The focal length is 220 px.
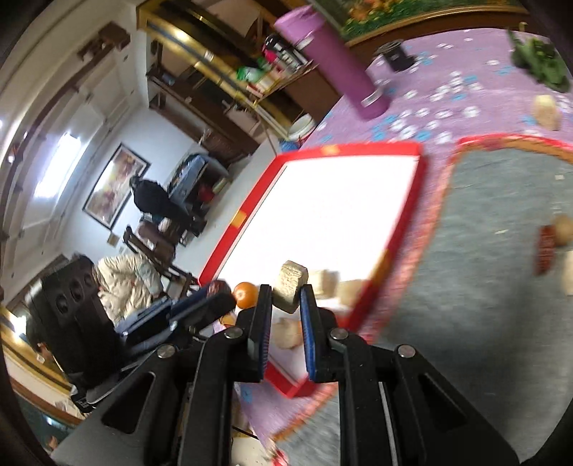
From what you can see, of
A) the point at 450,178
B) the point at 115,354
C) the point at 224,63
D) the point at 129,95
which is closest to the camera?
the point at 115,354

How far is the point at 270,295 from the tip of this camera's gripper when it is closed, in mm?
21

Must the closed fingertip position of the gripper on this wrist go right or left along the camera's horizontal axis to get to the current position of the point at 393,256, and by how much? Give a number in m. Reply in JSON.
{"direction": "right", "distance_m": 0.087}

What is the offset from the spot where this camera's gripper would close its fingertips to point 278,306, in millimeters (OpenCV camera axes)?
(-4, 3, -8)

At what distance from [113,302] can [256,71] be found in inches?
82.89

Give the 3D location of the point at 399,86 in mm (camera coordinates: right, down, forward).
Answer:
(212, -276, 294)

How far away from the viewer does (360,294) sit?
5.80 inches

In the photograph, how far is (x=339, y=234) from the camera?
22.1 centimetres

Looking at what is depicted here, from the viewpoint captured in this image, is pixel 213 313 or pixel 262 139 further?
pixel 262 139

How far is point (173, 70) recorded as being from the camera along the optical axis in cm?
268.2

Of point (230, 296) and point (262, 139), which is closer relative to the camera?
point (230, 296)

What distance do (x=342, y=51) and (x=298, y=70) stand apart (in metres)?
1.47

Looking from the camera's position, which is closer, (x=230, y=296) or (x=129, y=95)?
(x=230, y=296)

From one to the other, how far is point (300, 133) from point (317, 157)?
66.09 inches

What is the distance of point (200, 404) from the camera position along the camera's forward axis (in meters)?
0.04

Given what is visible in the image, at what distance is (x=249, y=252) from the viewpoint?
320mm

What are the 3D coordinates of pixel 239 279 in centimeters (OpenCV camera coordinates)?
(-6.4, 6.0, 30.5)

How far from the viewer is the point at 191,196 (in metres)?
3.63

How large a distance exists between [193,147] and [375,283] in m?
5.31

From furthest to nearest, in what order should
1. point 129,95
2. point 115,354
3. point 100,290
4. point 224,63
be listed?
point 129,95
point 224,63
point 100,290
point 115,354

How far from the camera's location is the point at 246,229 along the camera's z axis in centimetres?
36.4

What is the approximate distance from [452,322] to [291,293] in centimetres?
11.0

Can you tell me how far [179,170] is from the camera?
4.08m

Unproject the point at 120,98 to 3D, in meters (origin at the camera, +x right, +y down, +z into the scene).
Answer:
(-3.212, -2.719, 2.769)

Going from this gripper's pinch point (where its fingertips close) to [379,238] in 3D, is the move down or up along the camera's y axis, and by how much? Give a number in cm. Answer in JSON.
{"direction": "up", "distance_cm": 3.5}

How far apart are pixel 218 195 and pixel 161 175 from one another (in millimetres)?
1744

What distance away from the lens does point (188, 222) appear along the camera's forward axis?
11.499ft
